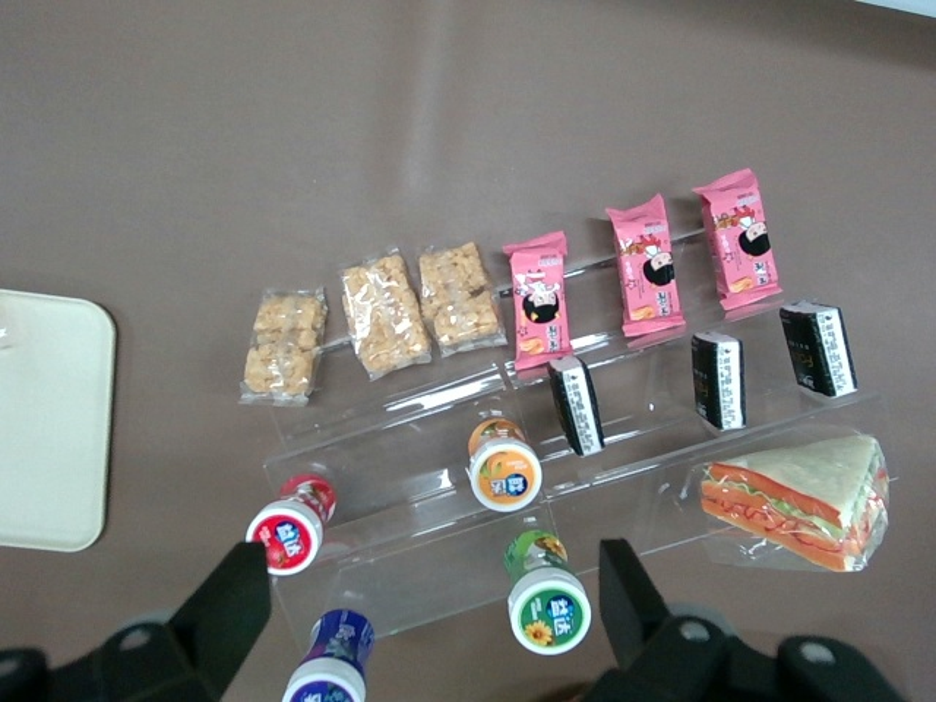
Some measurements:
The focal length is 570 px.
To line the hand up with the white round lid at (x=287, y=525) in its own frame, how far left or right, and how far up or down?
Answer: left 0.133 m and down 0.112 m
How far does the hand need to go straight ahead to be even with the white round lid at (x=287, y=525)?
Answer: approx. 0.256 m
